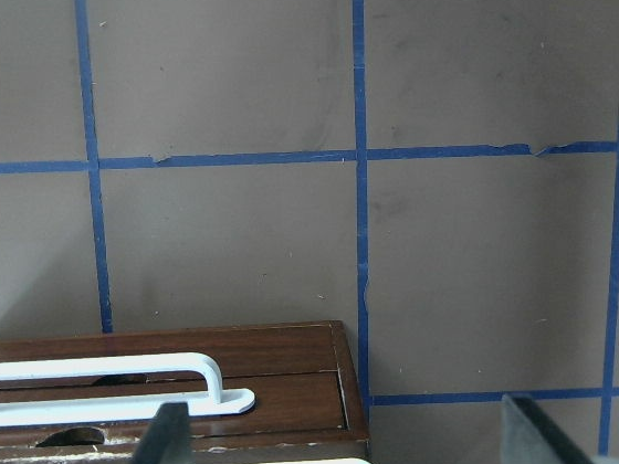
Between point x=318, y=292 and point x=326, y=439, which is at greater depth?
I think point x=318, y=292.
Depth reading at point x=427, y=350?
I'd estimate 49 centimetres.
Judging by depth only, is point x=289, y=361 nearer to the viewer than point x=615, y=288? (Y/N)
Y.
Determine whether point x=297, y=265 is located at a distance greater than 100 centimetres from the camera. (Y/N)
N.
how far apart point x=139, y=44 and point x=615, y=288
I get 48 centimetres.
